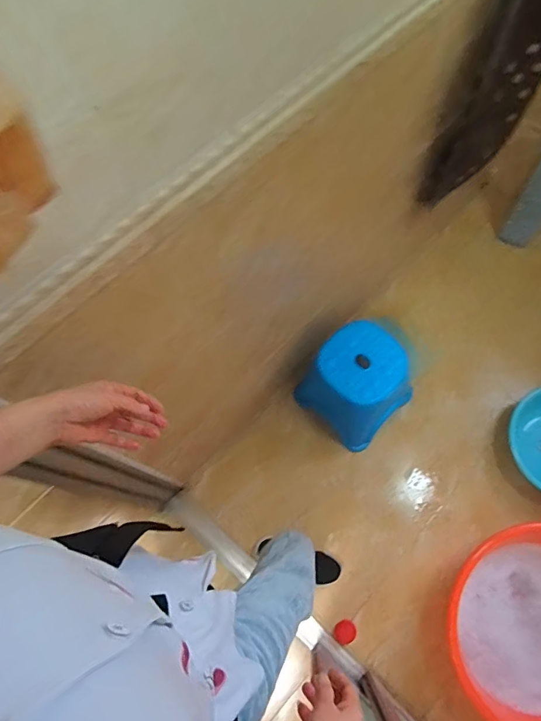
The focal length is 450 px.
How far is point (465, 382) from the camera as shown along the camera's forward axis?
58.17 inches

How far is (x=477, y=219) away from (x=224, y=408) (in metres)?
1.201

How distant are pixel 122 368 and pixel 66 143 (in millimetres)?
359

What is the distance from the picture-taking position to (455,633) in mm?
1043

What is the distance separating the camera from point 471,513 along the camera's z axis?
4.180 feet

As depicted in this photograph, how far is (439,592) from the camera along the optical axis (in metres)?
1.184

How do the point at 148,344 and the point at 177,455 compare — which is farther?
the point at 177,455

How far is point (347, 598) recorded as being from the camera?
121.8 cm

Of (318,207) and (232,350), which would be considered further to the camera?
(232,350)

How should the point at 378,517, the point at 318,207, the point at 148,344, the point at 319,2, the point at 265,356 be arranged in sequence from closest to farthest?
the point at 319,2, the point at 148,344, the point at 318,207, the point at 265,356, the point at 378,517

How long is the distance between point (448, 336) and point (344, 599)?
0.939 metres

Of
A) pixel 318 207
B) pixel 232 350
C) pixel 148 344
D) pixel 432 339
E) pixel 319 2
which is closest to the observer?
pixel 319 2

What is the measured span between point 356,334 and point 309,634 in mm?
865

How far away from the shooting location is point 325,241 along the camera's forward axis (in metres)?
0.999

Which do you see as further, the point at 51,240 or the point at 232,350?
the point at 232,350

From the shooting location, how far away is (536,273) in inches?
62.96

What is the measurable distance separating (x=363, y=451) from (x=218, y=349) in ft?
2.166

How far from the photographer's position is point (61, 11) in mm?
406

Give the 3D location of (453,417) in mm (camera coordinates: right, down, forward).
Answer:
(608, 193, 1405)

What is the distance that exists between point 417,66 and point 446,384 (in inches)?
37.17

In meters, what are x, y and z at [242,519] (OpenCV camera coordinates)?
(-0.080, 0.491, 1.348)

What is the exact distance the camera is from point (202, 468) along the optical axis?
55.82 inches

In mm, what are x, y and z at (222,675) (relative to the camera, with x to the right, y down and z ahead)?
(-45, 300, 405)
